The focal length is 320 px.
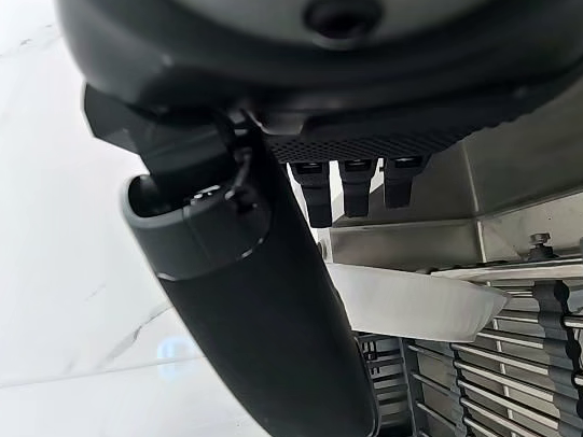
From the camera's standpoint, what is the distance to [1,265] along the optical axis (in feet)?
1.563

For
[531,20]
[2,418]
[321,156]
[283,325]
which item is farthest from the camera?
[2,418]

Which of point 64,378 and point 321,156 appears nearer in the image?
point 321,156

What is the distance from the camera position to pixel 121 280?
0.484m

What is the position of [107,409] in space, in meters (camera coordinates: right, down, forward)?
(-0.254, 0.266, 0.449)

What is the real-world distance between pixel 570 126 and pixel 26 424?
0.661 m

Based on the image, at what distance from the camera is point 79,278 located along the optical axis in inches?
18.93

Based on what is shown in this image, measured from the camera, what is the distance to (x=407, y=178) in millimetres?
135

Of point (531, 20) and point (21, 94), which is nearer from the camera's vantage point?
point (531, 20)

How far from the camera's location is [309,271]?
0.064 metres

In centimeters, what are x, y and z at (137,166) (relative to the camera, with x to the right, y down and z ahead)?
(-23.3, -7.8, 51.7)

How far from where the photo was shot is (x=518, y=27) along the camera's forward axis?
1.62 inches

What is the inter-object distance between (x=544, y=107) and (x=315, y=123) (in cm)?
20.8

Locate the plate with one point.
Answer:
[421,298]

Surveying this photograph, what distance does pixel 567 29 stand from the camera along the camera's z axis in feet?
0.140

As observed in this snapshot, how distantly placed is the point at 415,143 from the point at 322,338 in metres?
0.051

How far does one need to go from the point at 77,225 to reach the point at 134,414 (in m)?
0.283

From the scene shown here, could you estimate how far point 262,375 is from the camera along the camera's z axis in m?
0.065
